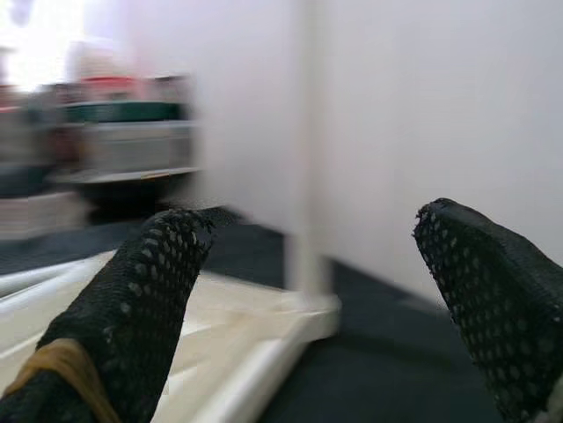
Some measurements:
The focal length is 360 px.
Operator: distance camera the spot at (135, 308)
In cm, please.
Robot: ~6.2 cm
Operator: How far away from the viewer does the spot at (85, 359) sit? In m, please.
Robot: ~0.057 m
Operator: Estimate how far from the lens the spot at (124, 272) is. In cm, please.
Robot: ~6.5 cm
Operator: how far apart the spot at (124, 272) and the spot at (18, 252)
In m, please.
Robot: ~0.878 m
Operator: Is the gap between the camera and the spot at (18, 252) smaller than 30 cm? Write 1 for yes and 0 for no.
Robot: 0
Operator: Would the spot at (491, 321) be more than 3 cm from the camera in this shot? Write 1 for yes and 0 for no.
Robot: 1
